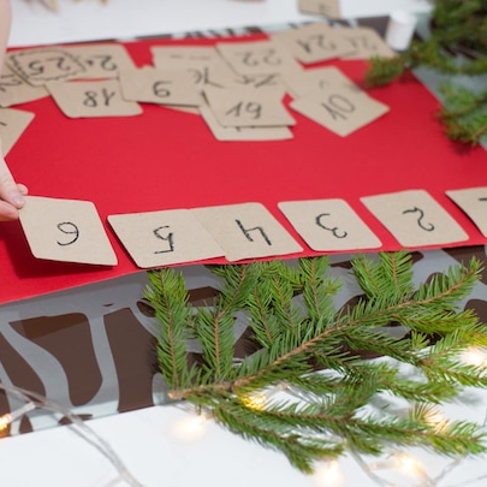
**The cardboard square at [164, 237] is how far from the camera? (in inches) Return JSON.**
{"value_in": 30.0}

